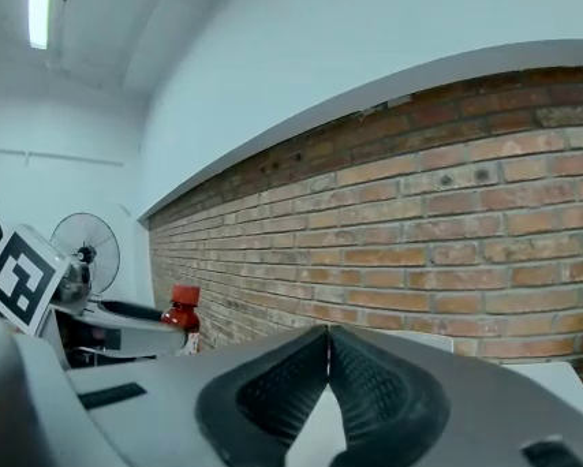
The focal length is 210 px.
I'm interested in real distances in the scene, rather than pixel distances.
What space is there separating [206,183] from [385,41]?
1095 mm

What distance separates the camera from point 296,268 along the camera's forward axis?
69.1cm

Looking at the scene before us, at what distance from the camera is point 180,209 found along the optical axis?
4.829 ft

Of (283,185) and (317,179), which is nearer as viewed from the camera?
(317,179)

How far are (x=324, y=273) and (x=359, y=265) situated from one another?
12.2cm

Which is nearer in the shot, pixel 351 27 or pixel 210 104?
pixel 351 27

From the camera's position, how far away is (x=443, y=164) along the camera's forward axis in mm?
374

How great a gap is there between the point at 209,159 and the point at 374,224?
2.348ft

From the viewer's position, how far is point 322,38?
1.375 feet

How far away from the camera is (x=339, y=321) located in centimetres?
58.4

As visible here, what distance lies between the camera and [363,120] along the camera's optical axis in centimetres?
50.6

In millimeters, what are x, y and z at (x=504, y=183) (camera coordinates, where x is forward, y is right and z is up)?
(283, 440, 100)

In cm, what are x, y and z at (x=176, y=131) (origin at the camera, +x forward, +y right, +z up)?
(119.3, -75.6, 62.8)

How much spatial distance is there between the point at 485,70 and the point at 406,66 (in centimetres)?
18.3

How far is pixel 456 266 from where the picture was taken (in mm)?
365

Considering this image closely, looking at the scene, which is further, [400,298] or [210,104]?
[210,104]

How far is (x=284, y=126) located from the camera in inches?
21.99

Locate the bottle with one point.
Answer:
(183, 312)
